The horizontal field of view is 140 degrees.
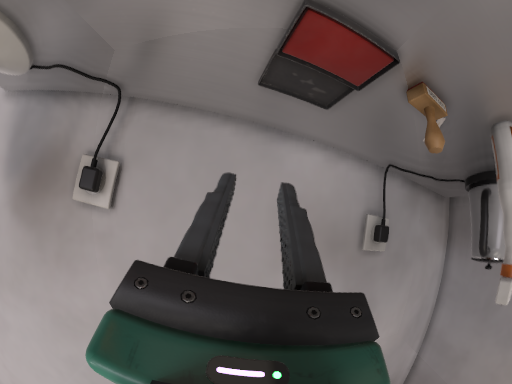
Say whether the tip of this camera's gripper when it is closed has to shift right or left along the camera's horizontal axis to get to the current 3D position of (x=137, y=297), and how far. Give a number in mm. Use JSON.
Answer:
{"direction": "left", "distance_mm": 34}

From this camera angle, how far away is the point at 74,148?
0.941 ft

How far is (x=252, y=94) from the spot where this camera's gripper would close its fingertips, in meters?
0.189

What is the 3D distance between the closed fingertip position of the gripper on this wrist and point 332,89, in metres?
0.178

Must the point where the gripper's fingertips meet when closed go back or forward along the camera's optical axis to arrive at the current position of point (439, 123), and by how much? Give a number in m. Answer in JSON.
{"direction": "forward", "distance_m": 0.055}

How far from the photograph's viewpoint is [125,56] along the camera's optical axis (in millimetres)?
209

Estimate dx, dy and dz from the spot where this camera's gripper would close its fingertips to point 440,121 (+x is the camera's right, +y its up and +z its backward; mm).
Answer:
(281, 104, -50)

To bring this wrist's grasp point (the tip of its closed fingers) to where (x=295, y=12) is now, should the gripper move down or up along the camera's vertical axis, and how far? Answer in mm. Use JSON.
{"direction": "up", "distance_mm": 159}

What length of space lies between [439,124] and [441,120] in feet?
0.040

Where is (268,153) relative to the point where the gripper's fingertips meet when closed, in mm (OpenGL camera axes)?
(23, 69, -221)

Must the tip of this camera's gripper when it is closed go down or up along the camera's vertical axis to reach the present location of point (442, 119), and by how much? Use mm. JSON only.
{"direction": "up", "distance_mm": 105}

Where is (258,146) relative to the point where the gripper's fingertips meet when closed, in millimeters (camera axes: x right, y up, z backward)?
(4, 81, -217)

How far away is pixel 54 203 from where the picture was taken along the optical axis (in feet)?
0.872

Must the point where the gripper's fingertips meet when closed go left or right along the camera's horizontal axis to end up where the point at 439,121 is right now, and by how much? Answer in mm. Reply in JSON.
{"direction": "right", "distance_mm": 279}

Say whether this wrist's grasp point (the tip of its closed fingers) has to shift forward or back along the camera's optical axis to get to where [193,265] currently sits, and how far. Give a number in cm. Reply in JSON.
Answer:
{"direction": "back", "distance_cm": 9.6}

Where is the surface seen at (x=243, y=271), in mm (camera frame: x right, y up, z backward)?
(-22, -142, -355)

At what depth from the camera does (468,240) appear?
47.3cm

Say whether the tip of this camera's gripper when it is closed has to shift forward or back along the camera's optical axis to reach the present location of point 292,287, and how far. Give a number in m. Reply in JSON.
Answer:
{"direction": "back", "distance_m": 0.089}
